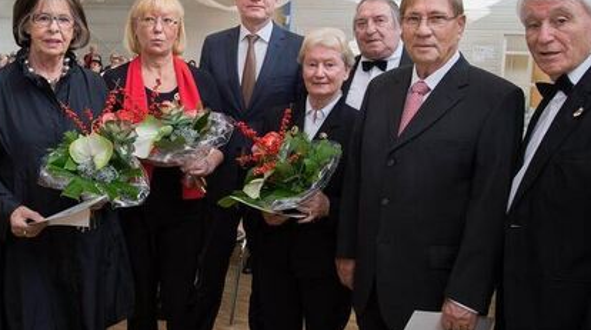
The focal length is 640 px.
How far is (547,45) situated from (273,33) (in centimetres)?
143

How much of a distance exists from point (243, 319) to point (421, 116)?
250 cm

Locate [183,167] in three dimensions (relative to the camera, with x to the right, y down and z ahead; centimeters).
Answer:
(-39, 1, 223)

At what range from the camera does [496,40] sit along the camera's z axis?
47.4ft

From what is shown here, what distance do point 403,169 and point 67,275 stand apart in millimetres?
1097

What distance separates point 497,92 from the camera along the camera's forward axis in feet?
5.86

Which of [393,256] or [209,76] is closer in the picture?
[393,256]

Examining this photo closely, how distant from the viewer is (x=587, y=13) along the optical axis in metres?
1.54

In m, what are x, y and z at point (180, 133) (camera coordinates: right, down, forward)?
(-0.37, -0.10, 2.05)

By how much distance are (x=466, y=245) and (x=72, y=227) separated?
3.89ft

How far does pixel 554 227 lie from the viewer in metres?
1.52

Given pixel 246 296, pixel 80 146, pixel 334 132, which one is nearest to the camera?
pixel 80 146

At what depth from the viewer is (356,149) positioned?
6.67ft

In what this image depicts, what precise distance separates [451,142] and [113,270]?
1.17 meters

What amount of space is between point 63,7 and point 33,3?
9cm

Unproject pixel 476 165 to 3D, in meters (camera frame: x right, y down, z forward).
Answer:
(0.48, 0.00, 1.74)

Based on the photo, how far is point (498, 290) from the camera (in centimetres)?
175

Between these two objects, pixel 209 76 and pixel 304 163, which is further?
pixel 209 76

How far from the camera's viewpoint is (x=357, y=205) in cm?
204

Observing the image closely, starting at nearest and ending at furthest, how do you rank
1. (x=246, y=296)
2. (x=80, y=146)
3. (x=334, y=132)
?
(x=80, y=146)
(x=334, y=132)
(x=246, y=296)

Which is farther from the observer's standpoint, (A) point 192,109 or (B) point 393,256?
(A) point 192,109

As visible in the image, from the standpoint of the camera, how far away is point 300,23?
16219 mm

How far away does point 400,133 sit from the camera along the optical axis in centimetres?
187
